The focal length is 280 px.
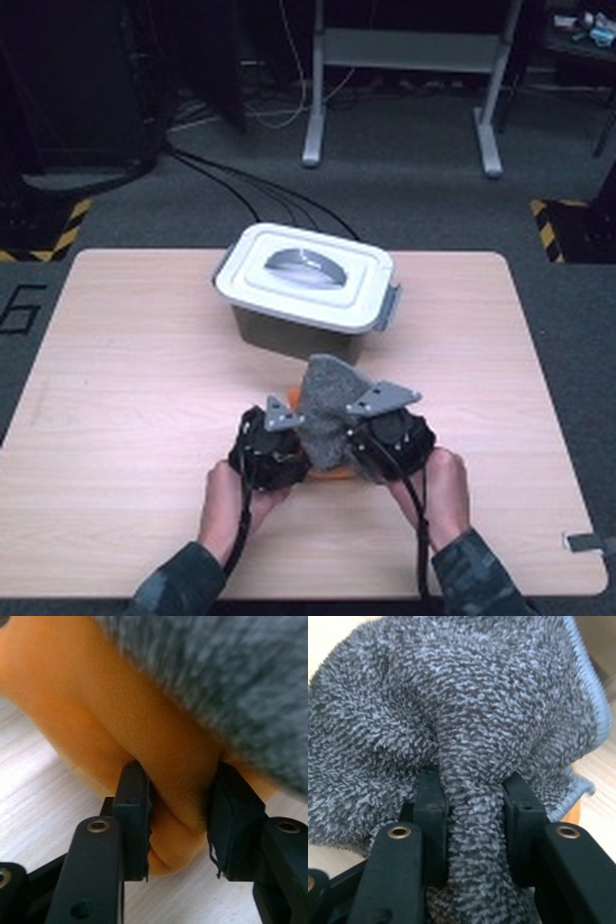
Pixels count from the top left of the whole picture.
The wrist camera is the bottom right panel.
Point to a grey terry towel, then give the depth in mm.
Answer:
(441, 698), 84 mm

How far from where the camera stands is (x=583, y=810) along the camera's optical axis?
0.770 ft

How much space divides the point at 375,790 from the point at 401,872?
0.127ft

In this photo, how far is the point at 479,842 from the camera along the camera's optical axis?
7.5cm

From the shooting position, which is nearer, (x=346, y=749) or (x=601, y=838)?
(x=346, y=749)

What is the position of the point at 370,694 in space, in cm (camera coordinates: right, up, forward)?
(-3.0, 2.4, 8.9)

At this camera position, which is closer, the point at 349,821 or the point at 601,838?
the point at 349,821

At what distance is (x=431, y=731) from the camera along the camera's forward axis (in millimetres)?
88

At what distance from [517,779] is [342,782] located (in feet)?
0.183

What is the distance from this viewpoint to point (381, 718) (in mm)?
88

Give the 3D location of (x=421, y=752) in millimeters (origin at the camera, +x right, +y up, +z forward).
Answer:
(-13, 5, 88)

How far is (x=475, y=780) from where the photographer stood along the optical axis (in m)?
0.081

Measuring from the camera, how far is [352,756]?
8.8 cm

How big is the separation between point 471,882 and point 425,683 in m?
0.058

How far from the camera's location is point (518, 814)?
0.073 meters

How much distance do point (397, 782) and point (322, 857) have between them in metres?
0.121

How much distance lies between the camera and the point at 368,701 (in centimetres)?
8.8
